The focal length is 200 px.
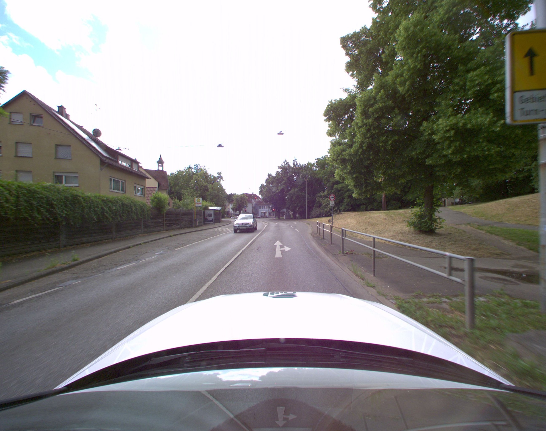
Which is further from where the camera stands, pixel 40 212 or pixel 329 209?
pixel 329 209

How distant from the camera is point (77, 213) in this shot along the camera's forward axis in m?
8.86

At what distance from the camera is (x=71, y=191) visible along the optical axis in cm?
871

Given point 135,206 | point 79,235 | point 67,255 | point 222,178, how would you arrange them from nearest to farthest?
point 67,255, point 79,235, point 135,206, point 222,178

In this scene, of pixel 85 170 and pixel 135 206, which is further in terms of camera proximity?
pixel 85 170

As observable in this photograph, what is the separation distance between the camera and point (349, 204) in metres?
44.6

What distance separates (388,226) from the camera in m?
15.0

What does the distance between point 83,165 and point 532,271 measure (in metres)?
29.4

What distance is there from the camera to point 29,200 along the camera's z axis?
7.07 meters

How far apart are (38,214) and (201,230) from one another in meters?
13.7

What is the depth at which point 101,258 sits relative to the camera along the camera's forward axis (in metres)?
7.25

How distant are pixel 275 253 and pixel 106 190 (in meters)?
21.6

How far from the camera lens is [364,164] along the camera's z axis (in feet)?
31.9

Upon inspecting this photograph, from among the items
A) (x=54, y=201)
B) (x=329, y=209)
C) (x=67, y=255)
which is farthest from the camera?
(x=329, y=209)

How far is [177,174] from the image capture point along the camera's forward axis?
241ft

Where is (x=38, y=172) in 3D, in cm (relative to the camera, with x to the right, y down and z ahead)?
(-2183, -378, 1870)

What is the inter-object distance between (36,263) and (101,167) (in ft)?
59.2

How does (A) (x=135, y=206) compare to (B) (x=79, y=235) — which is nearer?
(B) (x=79, y=235)

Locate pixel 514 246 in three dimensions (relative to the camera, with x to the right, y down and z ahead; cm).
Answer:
(960, 129, 824)

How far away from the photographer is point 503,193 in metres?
24.5

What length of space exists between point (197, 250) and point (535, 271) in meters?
11.1

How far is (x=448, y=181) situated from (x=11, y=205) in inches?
693

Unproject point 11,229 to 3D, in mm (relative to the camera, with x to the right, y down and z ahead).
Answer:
(-8833, 496, 6801)
